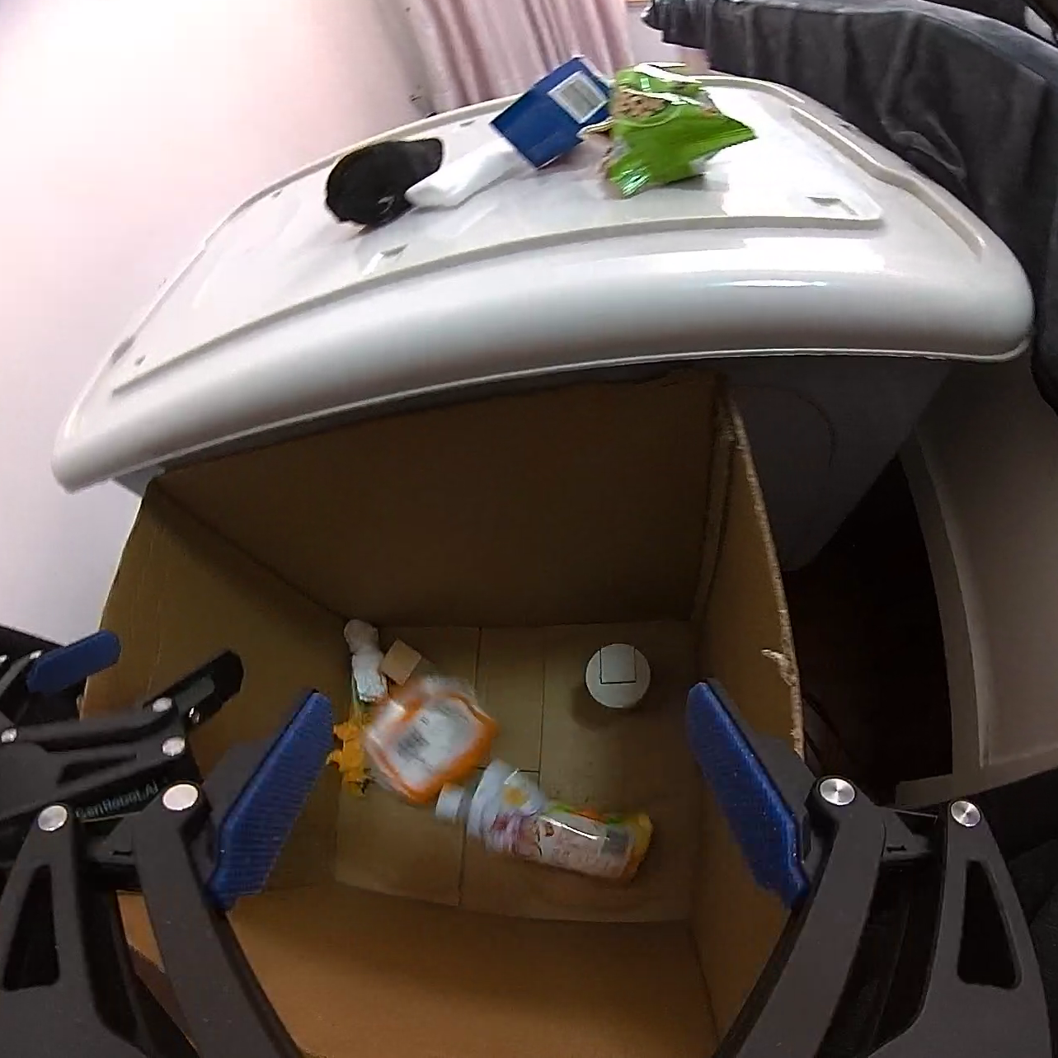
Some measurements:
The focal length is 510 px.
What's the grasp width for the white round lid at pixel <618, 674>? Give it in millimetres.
50
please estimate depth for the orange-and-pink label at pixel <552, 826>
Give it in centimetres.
37.1
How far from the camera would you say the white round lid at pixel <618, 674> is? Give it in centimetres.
36.5
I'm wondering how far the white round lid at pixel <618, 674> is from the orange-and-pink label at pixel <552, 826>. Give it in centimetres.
13.9
